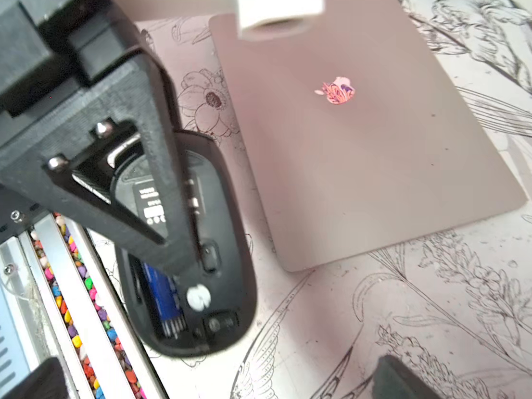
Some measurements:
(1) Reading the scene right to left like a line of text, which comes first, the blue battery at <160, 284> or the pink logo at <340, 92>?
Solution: the pink logo
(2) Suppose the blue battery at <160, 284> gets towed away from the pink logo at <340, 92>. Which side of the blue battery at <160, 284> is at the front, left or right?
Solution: left
